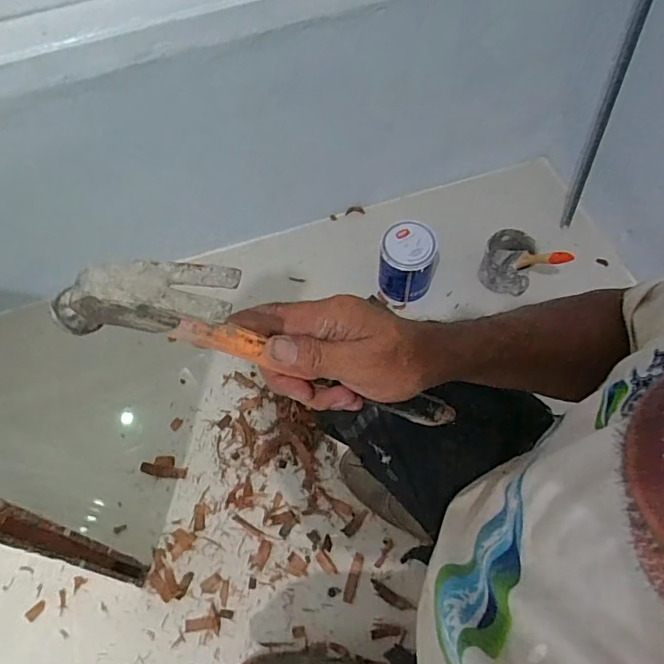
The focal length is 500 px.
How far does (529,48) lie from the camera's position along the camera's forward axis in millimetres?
1009

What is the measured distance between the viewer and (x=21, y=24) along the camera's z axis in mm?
685

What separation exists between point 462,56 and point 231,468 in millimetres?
883

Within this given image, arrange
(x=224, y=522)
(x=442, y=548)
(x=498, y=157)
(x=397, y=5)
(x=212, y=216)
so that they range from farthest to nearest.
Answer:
(x=498, y=157)
(x=212, y=216)
(x=224, y=522)
(x=397, y=5)
(x=442, y=548)

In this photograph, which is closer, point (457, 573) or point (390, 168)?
point (457, 573)

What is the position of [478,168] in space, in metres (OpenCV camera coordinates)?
(0.353, -0.394, 1.206)

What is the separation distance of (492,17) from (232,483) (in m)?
0.952

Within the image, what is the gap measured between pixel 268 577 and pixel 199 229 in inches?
27.91

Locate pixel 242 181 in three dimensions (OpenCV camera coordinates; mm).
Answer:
(-188, -315, 1043)

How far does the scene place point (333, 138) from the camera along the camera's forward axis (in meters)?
1.026

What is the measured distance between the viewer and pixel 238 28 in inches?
28.06

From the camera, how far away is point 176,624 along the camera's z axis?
80.3 centimetres

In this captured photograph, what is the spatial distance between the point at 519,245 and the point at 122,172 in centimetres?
78.0

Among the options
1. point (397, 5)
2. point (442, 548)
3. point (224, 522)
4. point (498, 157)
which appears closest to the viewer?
point (442, 548)

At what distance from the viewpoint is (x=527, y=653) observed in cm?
24.5

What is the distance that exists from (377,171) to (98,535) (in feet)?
3.016

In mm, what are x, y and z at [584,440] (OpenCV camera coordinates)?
(140, 60, 276)

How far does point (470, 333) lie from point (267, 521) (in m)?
0.628

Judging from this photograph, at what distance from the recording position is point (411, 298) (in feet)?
3.421

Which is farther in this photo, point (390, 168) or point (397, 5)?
point (390, 168)

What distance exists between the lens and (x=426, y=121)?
1.066 meters

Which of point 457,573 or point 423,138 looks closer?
point 457,573

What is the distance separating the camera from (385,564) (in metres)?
0.822
